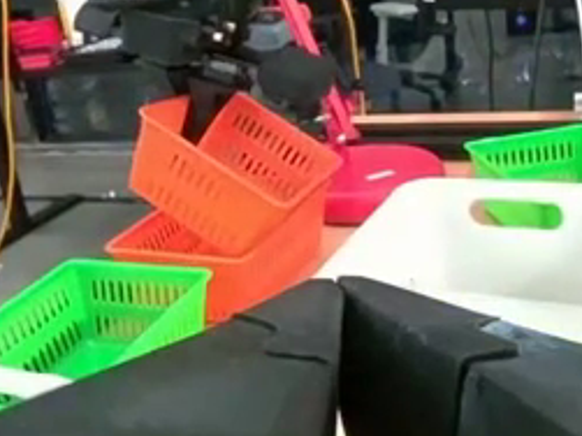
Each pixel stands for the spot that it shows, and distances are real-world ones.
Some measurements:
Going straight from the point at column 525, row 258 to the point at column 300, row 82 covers 19 centimeters.
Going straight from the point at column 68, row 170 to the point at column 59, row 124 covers 34 centimeters.
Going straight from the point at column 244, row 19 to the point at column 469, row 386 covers 46 centimeters.
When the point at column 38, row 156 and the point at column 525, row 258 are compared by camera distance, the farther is the point at column 38, row 156.
